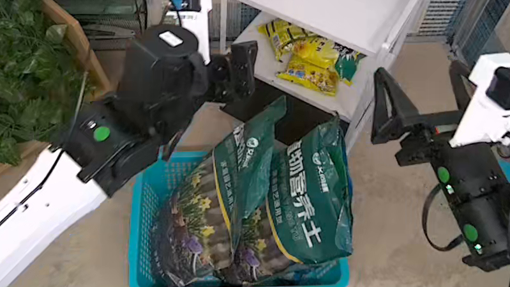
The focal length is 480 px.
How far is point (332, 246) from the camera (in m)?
0.630
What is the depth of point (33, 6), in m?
0.893
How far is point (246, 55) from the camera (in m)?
0.574
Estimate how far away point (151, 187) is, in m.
0.900
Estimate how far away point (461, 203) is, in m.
0.464
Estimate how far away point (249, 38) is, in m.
1.007
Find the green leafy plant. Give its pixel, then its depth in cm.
(12, 69), 85.8 cm
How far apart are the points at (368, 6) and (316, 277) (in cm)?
47.4
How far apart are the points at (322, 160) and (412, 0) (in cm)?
30.1
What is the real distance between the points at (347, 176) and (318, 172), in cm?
6.8
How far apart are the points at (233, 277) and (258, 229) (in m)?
0.097
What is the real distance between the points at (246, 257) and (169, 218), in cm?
14.9
